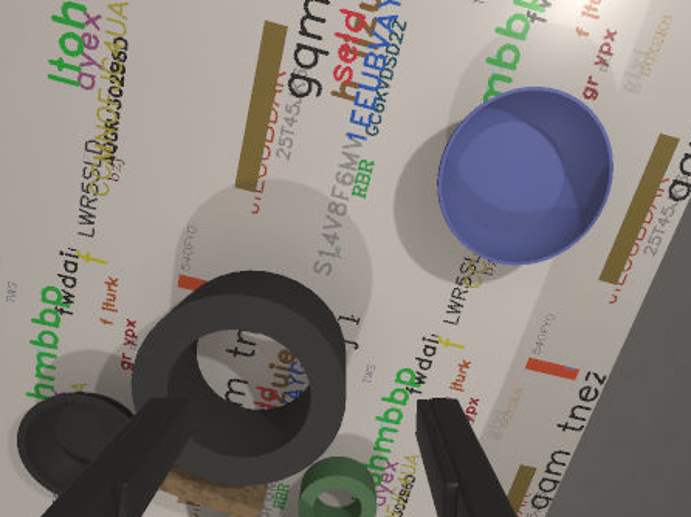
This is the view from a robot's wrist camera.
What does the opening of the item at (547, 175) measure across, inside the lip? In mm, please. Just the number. 85
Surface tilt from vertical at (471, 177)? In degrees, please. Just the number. 90
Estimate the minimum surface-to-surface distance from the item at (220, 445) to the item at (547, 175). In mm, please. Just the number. 84
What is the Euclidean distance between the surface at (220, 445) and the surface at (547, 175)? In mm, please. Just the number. 237
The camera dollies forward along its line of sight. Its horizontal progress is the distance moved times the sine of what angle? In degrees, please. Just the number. 13
